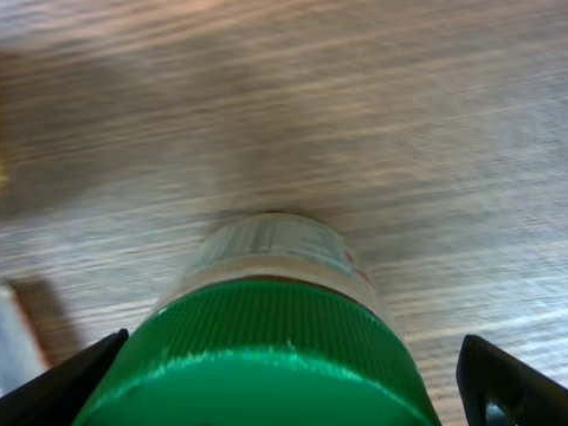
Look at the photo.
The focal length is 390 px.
Input: Estimate the straight-line distance from the gripper tips to the green lid at column 264, row 353.
(A) 20 millimetres (B) 76 millimetres (C) 10 millimetres (D) 39 millimetres
Output: (D)
